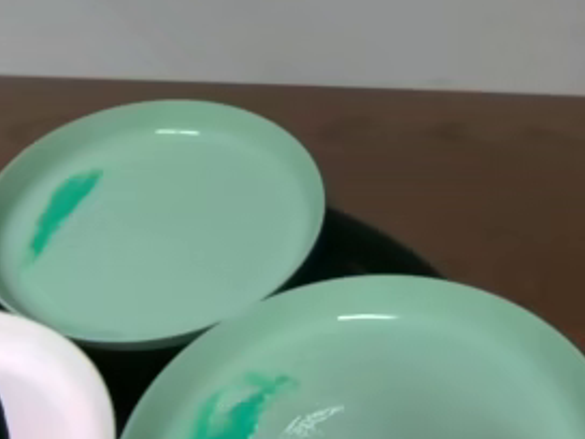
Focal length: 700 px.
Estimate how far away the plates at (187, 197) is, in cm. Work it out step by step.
Real span ≈ 17.9 cm
Opposite edges: (1, 301), (296, 137)
Apparent span = √((296 - 1)² + (301 - 137)²) = 338 px
Depth = focal length · real span / apparent span = 700 · 17.9 / 338 = 37.1 cm
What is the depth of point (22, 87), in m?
0.605
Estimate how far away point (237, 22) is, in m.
0.568
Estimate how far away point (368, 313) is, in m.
0.320
